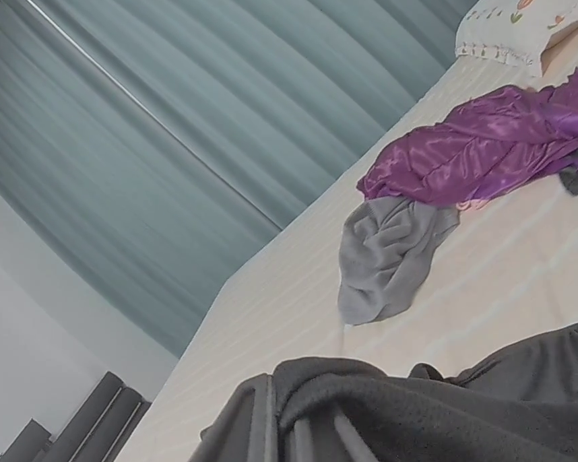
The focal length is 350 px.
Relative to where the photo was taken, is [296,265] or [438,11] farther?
[438,11]

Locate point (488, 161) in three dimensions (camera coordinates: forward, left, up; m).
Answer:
(0.452, -0.284, 0.094)

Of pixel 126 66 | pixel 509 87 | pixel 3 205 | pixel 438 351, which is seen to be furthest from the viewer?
pixel 3 205

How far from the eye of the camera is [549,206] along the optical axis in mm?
354

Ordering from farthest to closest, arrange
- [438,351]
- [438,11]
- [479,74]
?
[438,11]
[479,74]
[438,351]

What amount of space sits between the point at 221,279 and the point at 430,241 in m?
1.903

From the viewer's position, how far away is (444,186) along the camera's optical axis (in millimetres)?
498

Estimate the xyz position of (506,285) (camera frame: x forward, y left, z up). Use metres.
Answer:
(0.344, -0.234, -0.061)

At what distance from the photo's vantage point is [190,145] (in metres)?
1.852

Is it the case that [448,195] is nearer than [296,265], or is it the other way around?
[448,195]

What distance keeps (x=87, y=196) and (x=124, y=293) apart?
0.827 meters

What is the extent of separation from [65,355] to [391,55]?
304.7cm

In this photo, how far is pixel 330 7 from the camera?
138.0 centimetres

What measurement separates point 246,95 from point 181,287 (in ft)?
4.676

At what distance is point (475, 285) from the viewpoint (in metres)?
0.386

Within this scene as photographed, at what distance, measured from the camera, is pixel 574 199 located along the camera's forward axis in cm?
32.6

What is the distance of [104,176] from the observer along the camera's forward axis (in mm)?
2084

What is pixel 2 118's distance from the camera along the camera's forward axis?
81.20 inches

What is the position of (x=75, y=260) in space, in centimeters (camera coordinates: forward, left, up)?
(255.9, 173.5, -26.5)

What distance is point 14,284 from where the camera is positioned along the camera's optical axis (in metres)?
2.206

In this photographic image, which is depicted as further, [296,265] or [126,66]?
[126,66]

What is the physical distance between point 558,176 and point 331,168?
1.416 m

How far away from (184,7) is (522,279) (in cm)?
180.4
